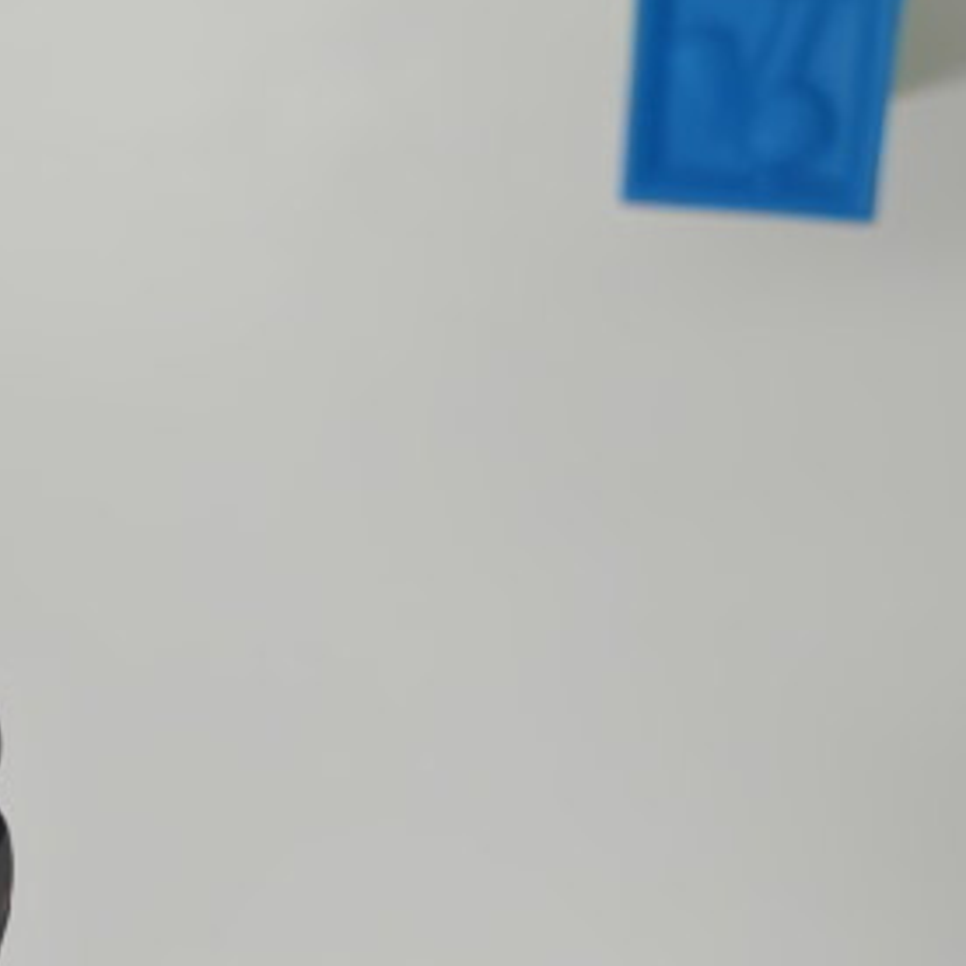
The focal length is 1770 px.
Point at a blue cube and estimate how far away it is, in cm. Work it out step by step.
Location: (764, 19)
Opposite edges: (633, 56), (892, 76)
Apparent size = sqrt((892 - 633)^2 + (76 - 56)^2) = 260 px
Actual size: about 5.2 cm
Depth = focal length * actual size / apparent size = 1770 * 5.2 / 260 = 35.4 cm
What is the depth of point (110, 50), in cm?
46.5
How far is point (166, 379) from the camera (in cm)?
49.1
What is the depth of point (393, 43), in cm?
46.4
